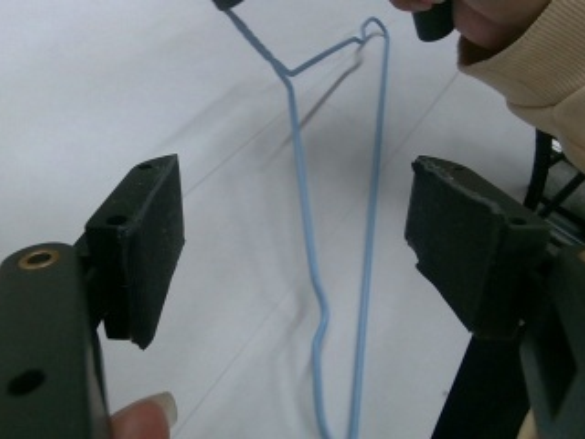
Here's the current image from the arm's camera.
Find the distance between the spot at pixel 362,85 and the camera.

Roughly 37.2cm from the viewpoint.

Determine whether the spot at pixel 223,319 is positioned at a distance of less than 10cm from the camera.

no

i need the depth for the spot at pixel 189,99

Somewhere near 30.8cm.

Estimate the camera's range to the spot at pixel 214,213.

Estimated at 25.7cm.

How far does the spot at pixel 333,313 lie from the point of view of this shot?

About 24.1cm.

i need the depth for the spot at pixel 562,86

23.5cm.

